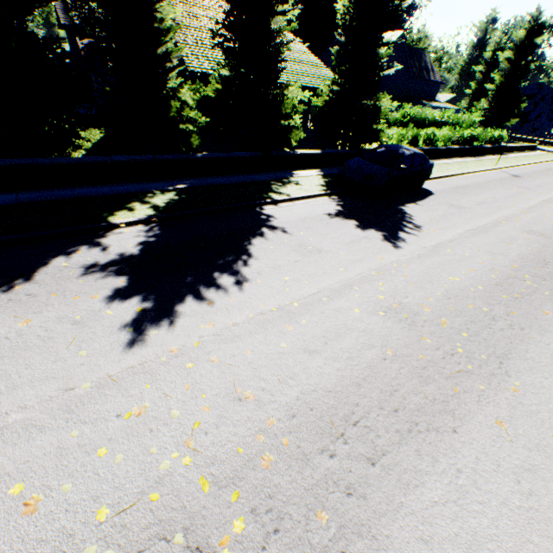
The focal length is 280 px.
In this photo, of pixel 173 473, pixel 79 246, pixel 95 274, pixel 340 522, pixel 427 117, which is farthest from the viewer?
pixel 427 117

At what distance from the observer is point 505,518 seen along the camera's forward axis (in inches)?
104

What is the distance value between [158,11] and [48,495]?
11921 millimetres

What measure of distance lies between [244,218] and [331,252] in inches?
112

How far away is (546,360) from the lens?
4.41 m

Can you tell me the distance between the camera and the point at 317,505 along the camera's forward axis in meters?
2.56

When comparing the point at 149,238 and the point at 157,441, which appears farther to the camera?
the point at 149,238

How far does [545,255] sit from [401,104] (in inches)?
1593

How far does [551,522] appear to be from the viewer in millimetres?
2641

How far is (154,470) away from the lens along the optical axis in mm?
2660

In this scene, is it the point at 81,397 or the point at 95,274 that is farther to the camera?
the point at 95,274

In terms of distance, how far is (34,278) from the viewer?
4.85 meters

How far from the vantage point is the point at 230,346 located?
402cm

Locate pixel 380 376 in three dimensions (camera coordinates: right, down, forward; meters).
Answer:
(1.44, 1.38, 3.84)

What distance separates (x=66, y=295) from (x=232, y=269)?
9.25 ft

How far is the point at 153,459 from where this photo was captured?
2736mm

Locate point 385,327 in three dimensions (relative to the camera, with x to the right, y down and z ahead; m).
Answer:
(1.85, 0.86, 4.68)

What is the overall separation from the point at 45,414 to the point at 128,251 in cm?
362

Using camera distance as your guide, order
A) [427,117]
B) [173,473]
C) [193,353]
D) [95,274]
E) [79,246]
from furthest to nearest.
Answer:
[427,117] → [79,246] → [95,274] → [193,353] → [173,473]

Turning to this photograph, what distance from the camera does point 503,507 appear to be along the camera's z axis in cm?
270

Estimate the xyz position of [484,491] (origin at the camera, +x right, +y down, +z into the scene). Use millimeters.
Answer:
(2103, 2173, 2799)

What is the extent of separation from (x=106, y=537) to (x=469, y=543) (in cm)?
311

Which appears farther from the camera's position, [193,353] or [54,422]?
[193,353]
